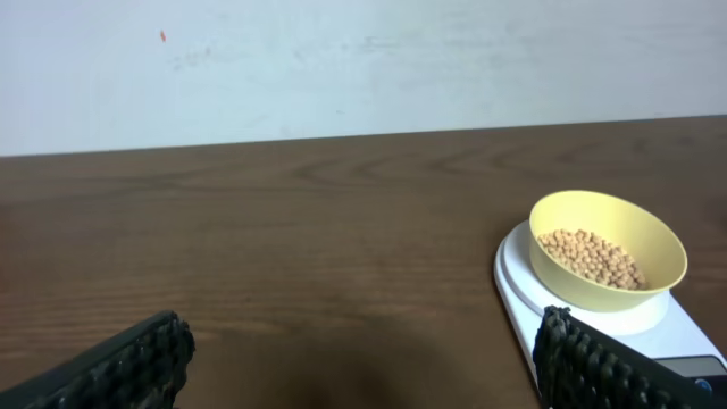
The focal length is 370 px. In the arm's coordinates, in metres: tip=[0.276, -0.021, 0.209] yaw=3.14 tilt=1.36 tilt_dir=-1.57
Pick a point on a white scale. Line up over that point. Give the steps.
White scale: pixel (652, 327)
Going straight down, the gripper lands: below the image
Gap right in the image: about 0.241 m
Gap up in the image: about 0.123 m
Image right, in the arm's axes = (cos(yaw), sin(yaw)) = (cos(3.14), sin(3.14)) = (-1.000, 0.002)
Image up, in the arm's axes = (-sin(yaw), cos(yaw)) = (-0.002, -1.000)
Move = gap right * image right + gap up * image up = 0.241 * (-1.000, 0.002) + 0.123 * (-0.002, -1.000) = (-0.241, -0.123) m
Target = tip + move = (0.276, -0.021) + (-0.241, -0.123) = (0.035, -0.144) m
Distance to move = sqrt((-0.241)^2 + (-0.123)^2) = 0.271 m
Lined up before the move (within 0.02 m)? 0.271 >= 0.02, so no
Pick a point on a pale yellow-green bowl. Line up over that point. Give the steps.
Pale yellow-green bowl: pixel (571, 210)
Going straight down, the gripper lands: below the image
Gap right in the image: about 0.201 m
Gap up in the image: about 0.223 m
Image right, in the arm's axes = (cos(yaw), sin(yaw)) = (cos(3.14), sin(3.14)) = (-1.000, 0.002)
Image up, in the arm's axes = (-sin(yaw), cos(yaw)) = (-0.002, -1.000)
Move = gap right * image right + gap up * image up = 0.201 * (-1.000, 0.002) + 0.223 * (-0.002, -1.000) = (-0.201, -0.223) m
Target = tip + move = (0.276, -0.021) + (-0.201, -0.223) = (0.075, -0.244) m
Distance to move = sqrt((-0.201)^2 + (-0.223)^2) = 0.300 m
Lined up before the move (within 0.02 m)? 0.300 >= 0.02, so no
